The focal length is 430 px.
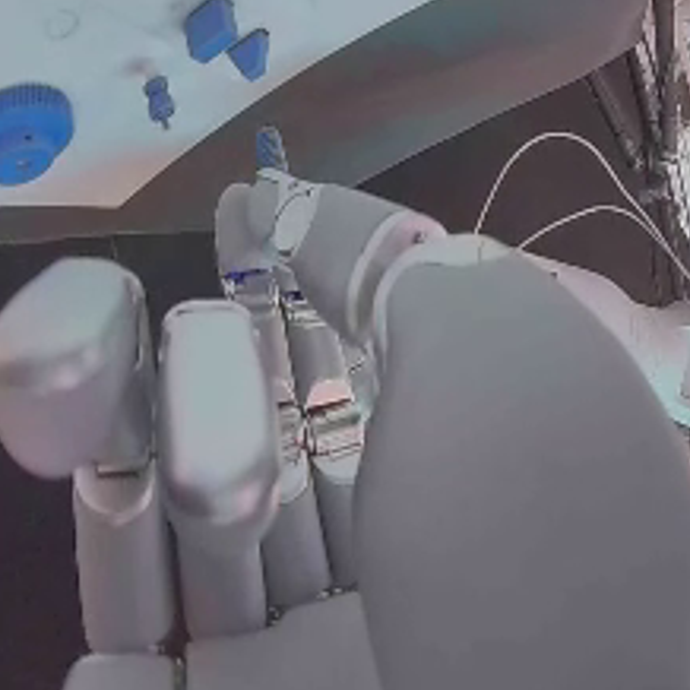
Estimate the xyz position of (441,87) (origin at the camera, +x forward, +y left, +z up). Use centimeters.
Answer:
(41.1, -9.8, 21.9)

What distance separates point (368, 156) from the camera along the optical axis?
1.835 ft

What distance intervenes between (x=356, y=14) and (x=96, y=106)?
0.158 meters

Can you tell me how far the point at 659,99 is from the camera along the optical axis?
0.510m

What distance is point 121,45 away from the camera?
17.3 cm

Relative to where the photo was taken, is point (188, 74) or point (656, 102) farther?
point (656, 102)

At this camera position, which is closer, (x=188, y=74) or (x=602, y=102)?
(x=188, y=74)

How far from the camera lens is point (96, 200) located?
320 mm

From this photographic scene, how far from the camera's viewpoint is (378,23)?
0.253 metres

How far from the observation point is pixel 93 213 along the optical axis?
1.120 ft

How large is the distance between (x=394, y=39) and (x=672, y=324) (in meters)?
0.345

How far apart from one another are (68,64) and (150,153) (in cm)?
13.1

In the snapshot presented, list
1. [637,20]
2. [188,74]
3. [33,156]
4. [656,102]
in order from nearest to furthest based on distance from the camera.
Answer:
1. [33,156]
2. [188,74]
3. [637,20]
4. [656,102]

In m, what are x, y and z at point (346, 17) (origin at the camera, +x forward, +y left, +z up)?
(0.232, 0.003, 0.160)

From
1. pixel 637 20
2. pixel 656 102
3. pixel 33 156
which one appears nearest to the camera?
pixel 33 156

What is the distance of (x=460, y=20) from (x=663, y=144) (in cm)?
49.5

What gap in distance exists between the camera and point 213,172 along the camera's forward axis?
0.393 meters

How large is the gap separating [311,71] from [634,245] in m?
0.591

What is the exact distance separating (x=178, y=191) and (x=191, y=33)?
244 mm

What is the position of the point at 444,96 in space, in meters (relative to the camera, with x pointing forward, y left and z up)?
(0.443, -0.109, 0.227)

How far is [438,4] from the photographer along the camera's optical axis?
25.3 cm

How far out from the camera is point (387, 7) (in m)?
0.237
